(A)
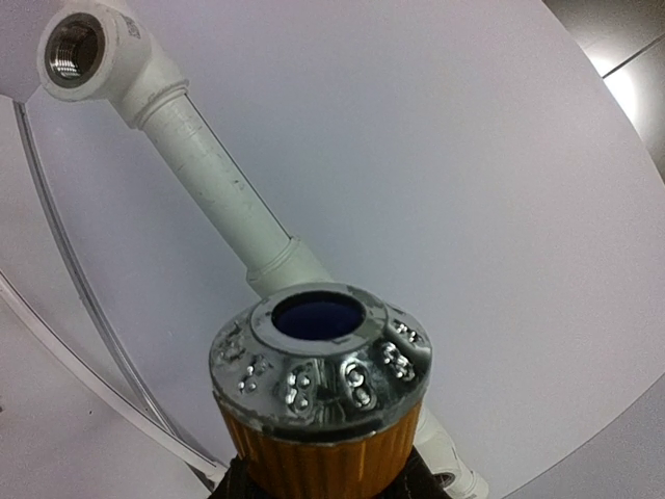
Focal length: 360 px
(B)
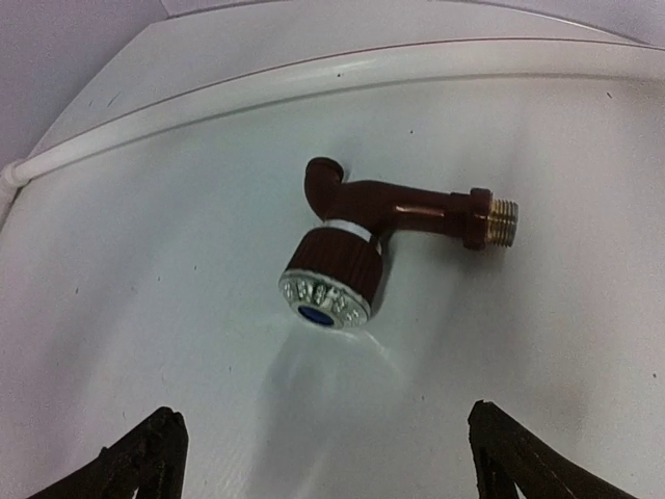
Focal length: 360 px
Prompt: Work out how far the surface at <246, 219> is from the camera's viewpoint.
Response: 20.2 cm

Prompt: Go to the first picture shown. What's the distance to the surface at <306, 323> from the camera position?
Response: 7.3 cm

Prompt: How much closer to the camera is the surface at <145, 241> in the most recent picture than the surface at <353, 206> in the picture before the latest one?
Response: 26.2 cm

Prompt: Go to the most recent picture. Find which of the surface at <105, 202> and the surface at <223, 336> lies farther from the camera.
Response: the surface at <105, 202>

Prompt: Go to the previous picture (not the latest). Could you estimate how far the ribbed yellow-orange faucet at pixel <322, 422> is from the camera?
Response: 5.1 cm

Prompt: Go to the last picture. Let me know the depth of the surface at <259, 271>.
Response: 18.3 cm

